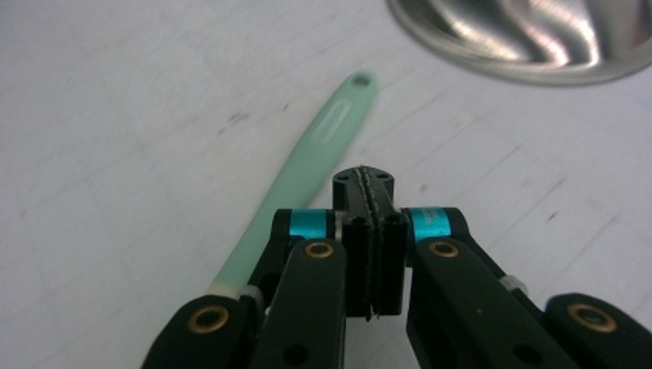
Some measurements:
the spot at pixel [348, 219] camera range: 3 inches
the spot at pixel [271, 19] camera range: 7 inches
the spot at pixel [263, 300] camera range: 3 inches
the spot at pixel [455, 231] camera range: 3 inches
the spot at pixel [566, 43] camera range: 6 inches
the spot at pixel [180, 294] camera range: 4 inches
